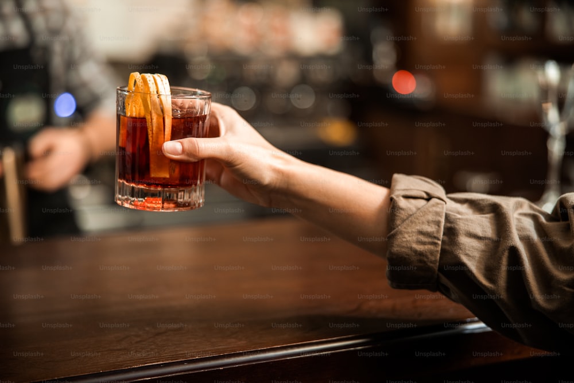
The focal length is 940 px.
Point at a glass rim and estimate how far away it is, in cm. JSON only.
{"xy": [177, 95], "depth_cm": 80.4}
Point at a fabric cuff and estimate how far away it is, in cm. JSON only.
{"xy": [415, 232], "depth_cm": 79.9}
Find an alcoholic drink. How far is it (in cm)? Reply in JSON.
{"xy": [152, 163], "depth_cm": 81.5}
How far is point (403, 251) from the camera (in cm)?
79.9
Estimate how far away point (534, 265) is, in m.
0.79
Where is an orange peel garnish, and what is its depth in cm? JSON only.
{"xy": [152, 114], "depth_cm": 79.7}
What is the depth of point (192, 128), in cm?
82.1
